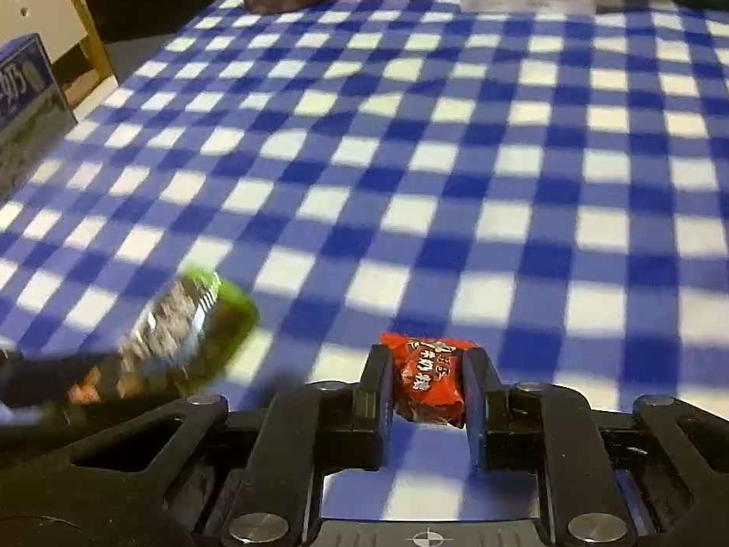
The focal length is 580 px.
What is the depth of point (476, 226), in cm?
31.0
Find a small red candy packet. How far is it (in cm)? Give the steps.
Position in the image: (430, 375)
Edges: (419, 422), (428, 339)
Size in pixels = sqrt((428 - 419)**2 + (422 - 339)**2) = 83 px
True size ~ 2.0 cm
Depth = focal length * true size / size in pixels = 580 * 2.0 / 83 = 14.0 cm
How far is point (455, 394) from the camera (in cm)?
12.3
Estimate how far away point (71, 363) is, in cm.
16.8
